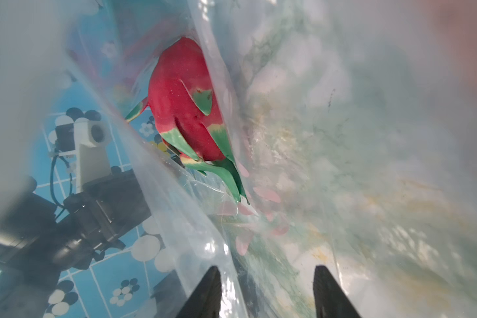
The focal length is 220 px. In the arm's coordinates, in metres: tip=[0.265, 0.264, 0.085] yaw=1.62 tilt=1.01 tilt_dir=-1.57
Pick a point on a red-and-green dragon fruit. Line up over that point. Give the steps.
Red-and-green dragon fruit: pixel (180, 101)
Going straight down, the gripper lands at: (371, 214)
Offset right in the image ~ -0.165 m
Offset up in the image ~ 0.040 m
Image right, in the arm's axes = (cos(yaw), sin(yaw)) = (cos(1.62), sin(1.62)) = (-0.049, 0.999)
Image up, in the arm's axes = (-sin(yaw), cos(yaw)) = (-0.999, -0.049)
Move = offset right * image right + offset up * image up = -0.165 * (-0.049, 0.999) + 0.040 * (-0.999, -0.049) = (-0.032, -0.167) m
New position = tip + move = (0.265, 0.264) + (-0.032, -0.167) = (0.233, 0.097) m
Distance to move = sqrt((-0.032)**2 + (-0.167)**2) = 0.170 m
Lined up before the move (within 0.02 m)? 0.170 >= 0.02, so no
